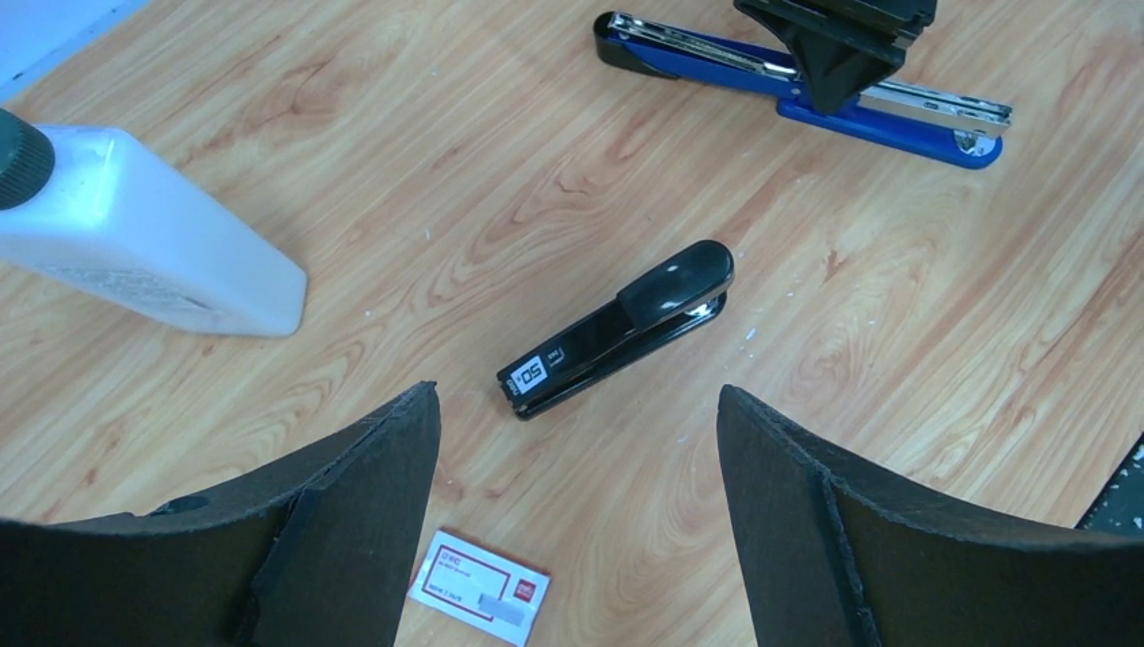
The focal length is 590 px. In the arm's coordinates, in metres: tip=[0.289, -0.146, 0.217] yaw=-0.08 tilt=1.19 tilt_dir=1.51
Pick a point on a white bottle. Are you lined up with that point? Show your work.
White bottle: at (112, 228)
Spot straight below the gripper: (594, 461)
Gap right in the image: about -0.181 m
Gap up in the image: about 0.074 m
Image right, in the arm's axes = (cos(yaw), sin(yaw)) = (cos(-0.08), sin(-0.08)) = (0.997, -0.080)
Image up, in the arm's axes = (-sin(yaw), cos(yaw)) = (0.080, 0.997)
Move = gap right * image right + gap up * image up = -0.181 * (0.997, -0.080) + 0.074 * (0.080, 0.997) = (-0.175, 0.088) m
New position = tip + move = (0.289, -0.146) + (-0.175, 0.088) = (0.114, -0.058) m
Distance to move = sqrt((-0.175)^2 + 0.088^2) = 0.196 m
Lined up (within 0.02 m)? 0.196 >= 0.02, so no
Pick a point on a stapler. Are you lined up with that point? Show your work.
Stapler: at (673, 299)
Spot straight below the gripper: (594, 461)
Gap right in the image: about 0.043 m
Gap up in the image: about 0.079 m
Image right, in the arm's axes = (cos(yaw), sin(yaw)) = (cos(-0.08), sin(-0.08)) = (0.997, -0.080)
Image up, in the arm's axes = (-sin(yaw), cos(yaw)) = (0.080, 0.997)
Move = gap right * image right + gap up * image up = 0.043 * (0.997, -0.080) + 0.079 * (0.080, 0.997) = (0.049, 0.075) m
New position = tip + move = (0.289, -0.146) + (0.049, 0.075) = (0.338, -0.071) m
Distance to move = sqrt(0.049^2 + 0.075^2) = 0.090 m
Lined up (within 0.02 m)? 0.090 >= 0.02, so no
